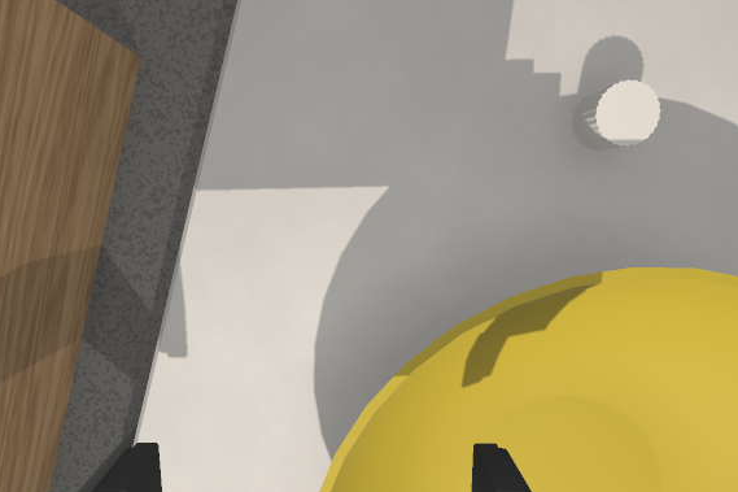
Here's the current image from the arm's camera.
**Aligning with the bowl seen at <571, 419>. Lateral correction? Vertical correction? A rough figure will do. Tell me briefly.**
Translate 10 centimeters right and 0 centimeters up.

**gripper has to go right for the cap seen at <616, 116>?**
yep

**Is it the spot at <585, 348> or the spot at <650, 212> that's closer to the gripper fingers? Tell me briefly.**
Looks like the spot at <585, 348>.

